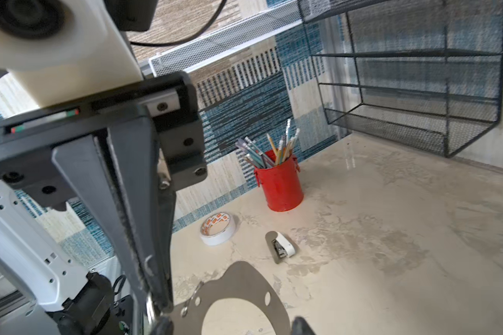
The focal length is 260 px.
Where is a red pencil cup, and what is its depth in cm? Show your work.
Pixel: (278, 179)
Edges: (264, 192), (298, 179)
Span in pixels = √((298 − 264)² + (192 − 179)²) = 36 px
Real span ≈ 8.4 cm
Distance = focal length × real span ÷ span in pixels = 260 × 8.4 ÷ 36 = 60.7 cm
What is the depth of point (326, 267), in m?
0.45
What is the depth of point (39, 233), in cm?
37.7
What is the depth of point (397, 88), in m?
0.62
